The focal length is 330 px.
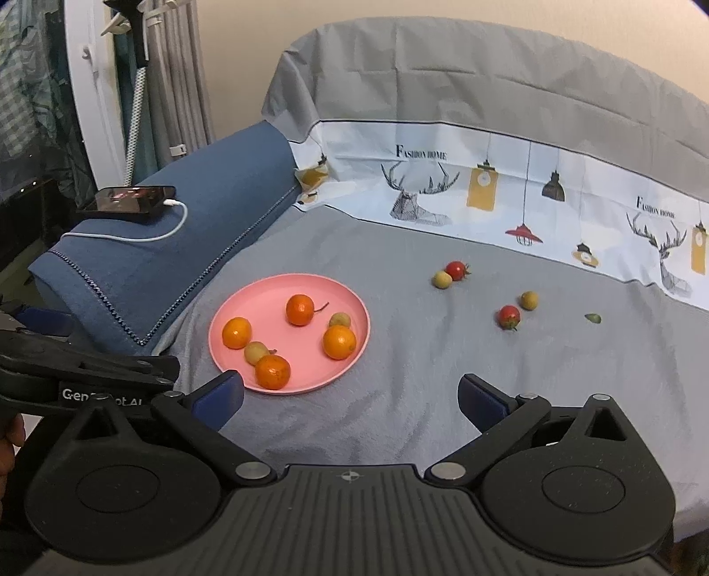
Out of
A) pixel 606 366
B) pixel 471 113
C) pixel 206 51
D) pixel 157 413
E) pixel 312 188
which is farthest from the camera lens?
pixel 206 51

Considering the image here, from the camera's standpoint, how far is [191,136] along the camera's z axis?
0.918 metres

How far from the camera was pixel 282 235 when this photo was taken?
0.574 metres

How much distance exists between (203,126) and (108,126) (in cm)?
35.9

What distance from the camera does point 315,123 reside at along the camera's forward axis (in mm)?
670

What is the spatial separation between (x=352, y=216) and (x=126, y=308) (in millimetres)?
452

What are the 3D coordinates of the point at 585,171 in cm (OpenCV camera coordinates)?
(52.6, -28.3, 57.4)

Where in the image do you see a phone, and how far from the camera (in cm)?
(129,199), 37.3 cm

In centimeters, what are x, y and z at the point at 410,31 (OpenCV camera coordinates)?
(12.9, -59.5, 55.9)

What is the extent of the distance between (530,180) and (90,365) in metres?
0.788

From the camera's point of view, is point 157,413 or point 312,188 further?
point 312,188

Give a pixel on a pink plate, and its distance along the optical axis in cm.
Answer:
(262,293), 45.8 cm

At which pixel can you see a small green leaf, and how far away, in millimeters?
(593,317), 422 millimeters

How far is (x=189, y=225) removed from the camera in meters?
0.417

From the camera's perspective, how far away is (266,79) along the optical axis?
2.820 ft

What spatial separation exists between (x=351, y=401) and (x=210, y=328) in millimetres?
194

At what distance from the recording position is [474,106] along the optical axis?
0.593 metres

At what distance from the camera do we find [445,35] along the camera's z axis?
0.542 m

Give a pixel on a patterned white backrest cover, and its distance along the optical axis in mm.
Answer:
(488,177), 658 mm

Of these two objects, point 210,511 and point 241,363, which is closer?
point 210,511

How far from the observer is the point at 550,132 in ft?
1.870

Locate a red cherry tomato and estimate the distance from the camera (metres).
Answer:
(457, 268), 0.498 metres
